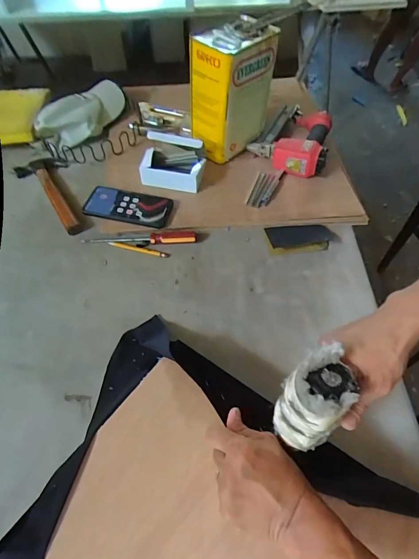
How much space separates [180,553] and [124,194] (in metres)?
0.592

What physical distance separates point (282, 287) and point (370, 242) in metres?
1.276

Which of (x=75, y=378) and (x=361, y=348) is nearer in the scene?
(x=361, y=348)

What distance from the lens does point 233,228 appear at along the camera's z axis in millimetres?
702

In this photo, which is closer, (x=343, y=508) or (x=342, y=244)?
(x=343, y=508)

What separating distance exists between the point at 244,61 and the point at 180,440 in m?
0.642

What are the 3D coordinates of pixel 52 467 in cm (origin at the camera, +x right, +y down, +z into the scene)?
(-20.2, 24.1, 45.6)

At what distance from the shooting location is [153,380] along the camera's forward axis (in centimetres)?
47.4

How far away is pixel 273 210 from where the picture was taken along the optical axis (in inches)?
27.78

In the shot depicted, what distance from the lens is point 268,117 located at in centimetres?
96.0

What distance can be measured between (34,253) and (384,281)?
5.057ft

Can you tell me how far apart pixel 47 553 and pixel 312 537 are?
0.262m

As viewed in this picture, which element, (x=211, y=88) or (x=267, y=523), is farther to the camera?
(x=211, y=88)

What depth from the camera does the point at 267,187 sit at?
0.744 metres

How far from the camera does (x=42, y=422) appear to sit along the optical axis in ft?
1.607

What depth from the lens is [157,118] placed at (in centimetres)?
89.2

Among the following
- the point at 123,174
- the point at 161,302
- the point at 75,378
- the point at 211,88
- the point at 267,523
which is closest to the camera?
the point at 267,523

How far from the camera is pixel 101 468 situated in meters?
0.409

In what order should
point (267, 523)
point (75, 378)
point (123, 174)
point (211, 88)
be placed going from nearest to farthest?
point (267, 523)
point (75, 378)
point (211, 88)
point (123, 174)

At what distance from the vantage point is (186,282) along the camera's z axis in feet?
2.081

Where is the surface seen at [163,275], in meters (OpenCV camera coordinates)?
(-0.084, -0.008, 0.644)

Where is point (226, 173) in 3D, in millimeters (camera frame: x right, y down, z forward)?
(39, -236, 787)

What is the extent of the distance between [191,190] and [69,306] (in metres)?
0.334
